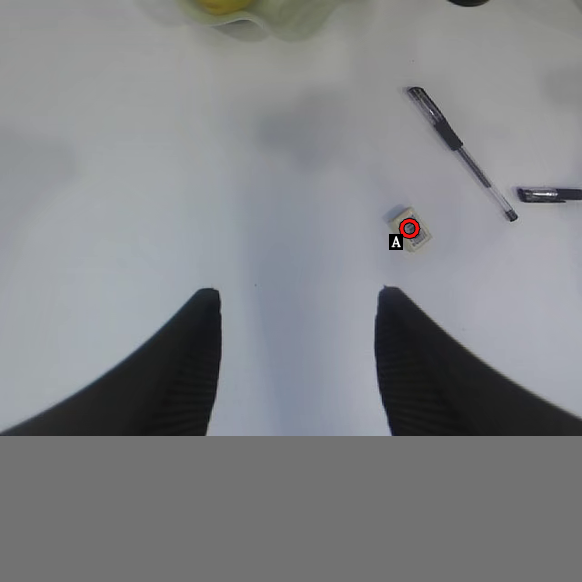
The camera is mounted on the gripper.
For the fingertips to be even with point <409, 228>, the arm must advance 239 mm.
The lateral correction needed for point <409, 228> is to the right.
